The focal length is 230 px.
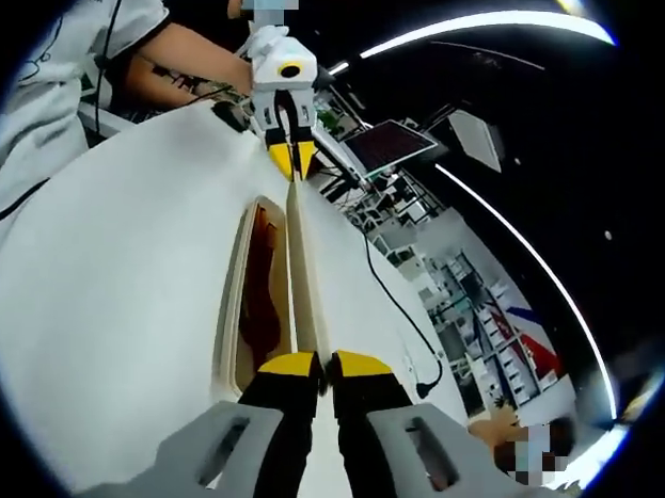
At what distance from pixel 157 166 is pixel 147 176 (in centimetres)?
2.4

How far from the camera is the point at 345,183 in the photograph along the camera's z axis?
775 millimetres

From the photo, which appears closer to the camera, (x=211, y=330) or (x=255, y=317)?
(x=211, y=330)

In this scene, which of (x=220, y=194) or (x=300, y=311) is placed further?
(x=220, y=194)

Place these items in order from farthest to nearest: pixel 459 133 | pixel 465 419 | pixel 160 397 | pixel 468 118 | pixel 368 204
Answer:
pixel 368 204 > pixel 459 133 > pixel 468 118 > pixel 465 419 > pixel 160 397

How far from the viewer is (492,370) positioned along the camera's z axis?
3144mm

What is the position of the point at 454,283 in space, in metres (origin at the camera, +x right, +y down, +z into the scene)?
(2.908, 0.809, 4.784)

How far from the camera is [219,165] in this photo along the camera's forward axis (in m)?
0.278

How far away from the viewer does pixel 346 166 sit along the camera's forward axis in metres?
0.555

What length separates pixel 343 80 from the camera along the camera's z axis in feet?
14.197

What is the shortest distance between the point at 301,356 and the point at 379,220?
13.770ft

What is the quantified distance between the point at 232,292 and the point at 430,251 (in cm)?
580.9

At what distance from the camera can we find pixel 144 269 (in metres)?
0.116

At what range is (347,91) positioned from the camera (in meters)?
4.475

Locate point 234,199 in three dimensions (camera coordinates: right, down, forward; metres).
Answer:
(-0.125, -0.063, 0.264)

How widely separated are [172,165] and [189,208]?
65 mm

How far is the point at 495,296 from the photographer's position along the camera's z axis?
13.016 ft

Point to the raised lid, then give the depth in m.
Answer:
(304, 274), 0.167 m
